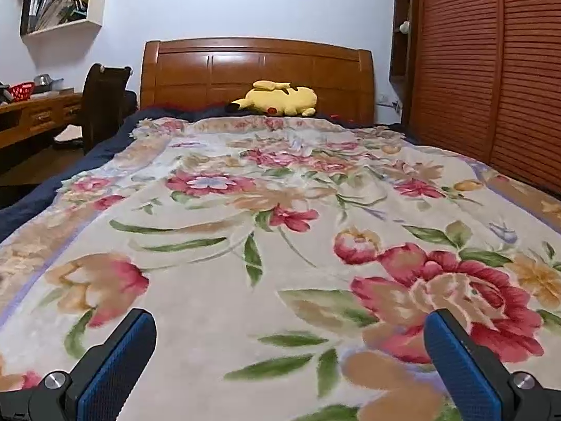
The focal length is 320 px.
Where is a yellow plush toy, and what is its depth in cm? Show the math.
Pixel: (271, 98)
Edges: (245, 96), (316, 102)
Apparent size = √((316 - 245)² + (102 - 96)²) = 71 px
Actual size ≈ 36.7 cm
Depth = focal length · actual size / apparent size = 320 · 36.7 / 71 = 165.4 cm
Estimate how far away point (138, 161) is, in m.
0.874
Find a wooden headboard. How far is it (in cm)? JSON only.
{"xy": [191, 74], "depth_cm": 160.6}
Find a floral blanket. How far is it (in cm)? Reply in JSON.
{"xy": [289, 255], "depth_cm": 43.7}
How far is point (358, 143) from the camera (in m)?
1.250
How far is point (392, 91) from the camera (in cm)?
189.5
